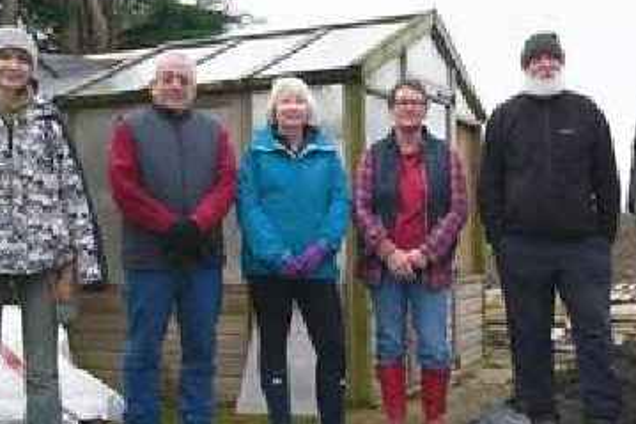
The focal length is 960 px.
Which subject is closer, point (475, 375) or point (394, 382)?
point (394, 382)

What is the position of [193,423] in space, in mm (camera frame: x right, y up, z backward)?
(-554, -947, -4380)

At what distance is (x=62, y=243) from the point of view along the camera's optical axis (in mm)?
3753

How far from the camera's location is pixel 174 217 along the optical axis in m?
4.06

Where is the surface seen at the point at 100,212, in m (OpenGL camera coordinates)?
(-1.43, 0.00, -6.41)

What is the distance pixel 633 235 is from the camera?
64.2 feet

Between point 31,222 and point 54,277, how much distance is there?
0.82ft

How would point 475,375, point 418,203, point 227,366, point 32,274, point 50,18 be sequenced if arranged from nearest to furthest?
1. point 32,274
2. point 418,203
3. point 227,366
4. point 475,375
5. point 50,18

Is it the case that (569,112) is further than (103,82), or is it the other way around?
(103,82)

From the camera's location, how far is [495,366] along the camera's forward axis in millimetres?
7519

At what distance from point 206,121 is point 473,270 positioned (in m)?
3.97

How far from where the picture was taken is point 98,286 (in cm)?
381

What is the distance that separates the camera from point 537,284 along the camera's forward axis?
432 centimetres

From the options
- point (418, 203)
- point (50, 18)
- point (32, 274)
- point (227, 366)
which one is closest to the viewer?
point (32, 274)

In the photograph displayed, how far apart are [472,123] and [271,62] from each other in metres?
2.18

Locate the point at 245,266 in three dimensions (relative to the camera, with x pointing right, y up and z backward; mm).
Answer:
(-315, -239, -4224)

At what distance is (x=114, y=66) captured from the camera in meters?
7.32

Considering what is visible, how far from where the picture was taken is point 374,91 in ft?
19.8

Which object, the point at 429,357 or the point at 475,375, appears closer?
the point at 429,357

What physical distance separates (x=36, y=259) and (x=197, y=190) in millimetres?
792

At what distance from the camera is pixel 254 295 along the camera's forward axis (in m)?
4.25

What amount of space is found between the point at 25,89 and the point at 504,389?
391 centimetres

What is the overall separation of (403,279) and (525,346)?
0.67 m
